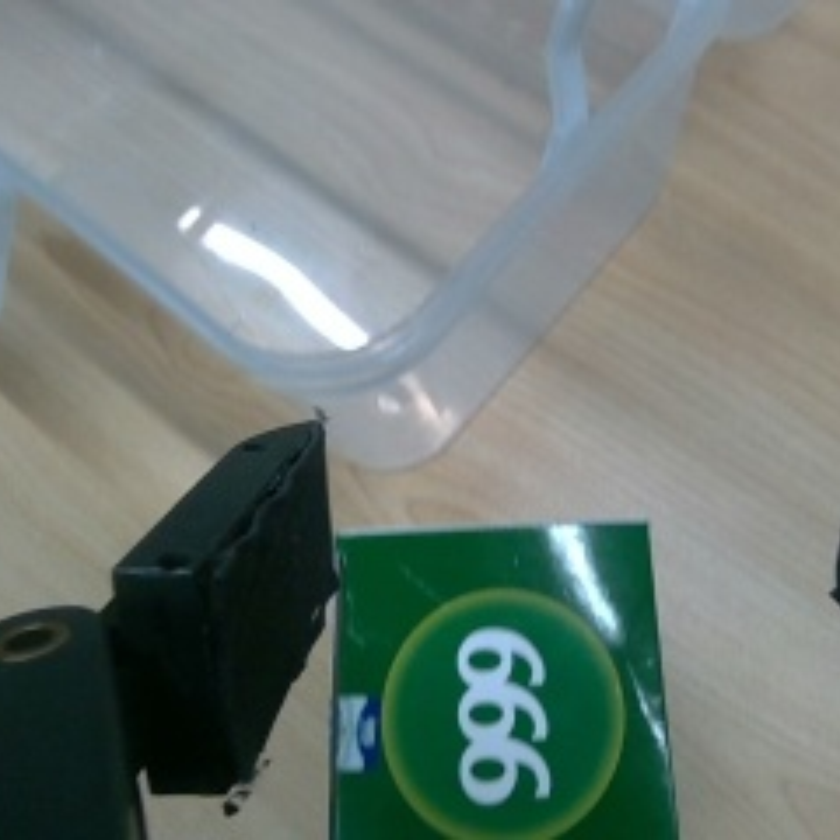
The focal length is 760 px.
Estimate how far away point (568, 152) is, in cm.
18.6
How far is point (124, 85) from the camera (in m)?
0.32
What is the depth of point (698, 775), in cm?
23.3
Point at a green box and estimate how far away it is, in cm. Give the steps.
Position in the image: (498, 743)
Edge pixels: (337, 682), (659, 682)
Size in pixels = 659 - 337 = 322 px
Actual size ≈ 7.1 cm
Distance from the camera = focal length × actual size / size in pixels = 760 × 7.1 / 322 = 16.8 cm
